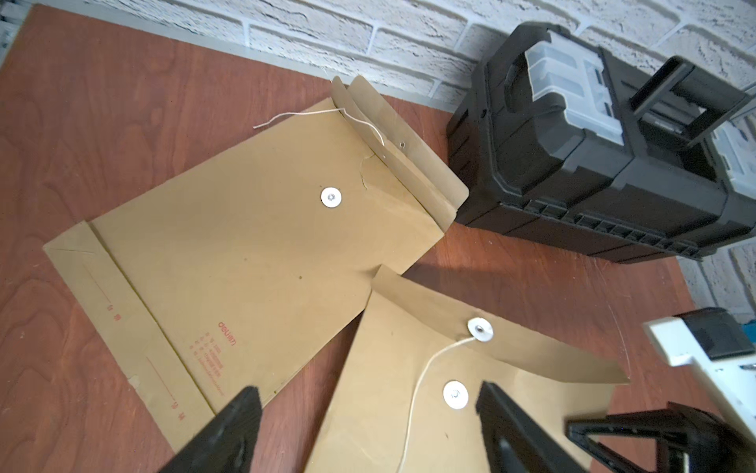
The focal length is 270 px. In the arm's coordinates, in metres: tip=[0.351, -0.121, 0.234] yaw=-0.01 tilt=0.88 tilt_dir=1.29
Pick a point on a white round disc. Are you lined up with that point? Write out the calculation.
White round disc: at (455, 391)
Going straight down, the gripper lands at: (311, 367)
Gap right in the picture ≈ 0.140 m
Gap up in the picture ≈ -0.023 m
Picture right, in the arm's axes = (cos(yaw), sin(yaw)) = (cos(-0.01), sin(-0.01)) = (1.000, -0.010)
Picture up, in the arm's axes = (-sin(yaw), cos(yaw)) = (0.010, 1.000)
Move = gap right × picture right + gap up × picture up = 0.140 × (1.000, -0.010) + (-0.023) × (0.010, 1.000) = (0.140, -0.024) m
Goal = tip + move = (0.351, -0.121) + (0.140, -0.024) = (0.491, -0.145) m
Distance to move = √(0.140² + (-0.024)²) = 0.142 m
Lined up (within 0.02 m)? 0.142 ≥ 0.02, so no
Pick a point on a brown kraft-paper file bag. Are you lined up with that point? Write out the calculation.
Brown kraft-paper file bag: at (216, 278)
Going straight down, the gripper lands at: (311, 367)
Gap right in the picture ≈ -0.106 m
Gap up in the picture ≈ 0.083 m
Picture right, in the arm's axes = (cos(yaw), sin(yaw)) = (cos(-0.01), sin(-0.01)) = (1.000, -0.010)
Picture up, in the arm's axes = (-sin(yaw), cos(yaw)) = (0.010, 1.000)
Move = gap right × picture right + gap up × picture up = -0.106 × (1.000, -0.010) + 0.083 × (0.010, 1.000) = (-0.105, 0.084) m
Goal = tip + move = (0.351, -0.121) + (-0.105, 0.084) = (0.246, -0.037) m
Distance to move = √((-0.105)² + 0.084²) = 0.134 m
Lined up (within 0.02 m)? 0.134 ≥ 0.02, so no
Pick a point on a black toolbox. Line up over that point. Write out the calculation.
Black toolbox: at (586, 158)
Going straight down, the gripper lands at: (311, 367)
Gap right in the picture ≈ 0.242 m
Gap up in the picture ≈ 0.181 m
Picture right, in the arm's axes = (cos(yaw), sin(yaw)) = (cos(-0.01), sin(-0.01)) = (1.000, -0.010)
Picture up, in the arm's axes = (-sin(yaw), cos(yaw)) = (0.010, 1.000)
Move = gap right × picture right + gap up × picture up = 0.242 × (1.000, -0.010) + 0.181 × (0.010, 1.000) = (0.244, 0.179) m
Goal = tip + move = (0.351, -0.121) + (0.244, 0.179) = (0.595, 0.058) m
Distance to move = √(0.244² + 0.179²) = 0.303 m
Lined up to begin with (within 0.02 m)? 0.303 ≥ 0.02, so no
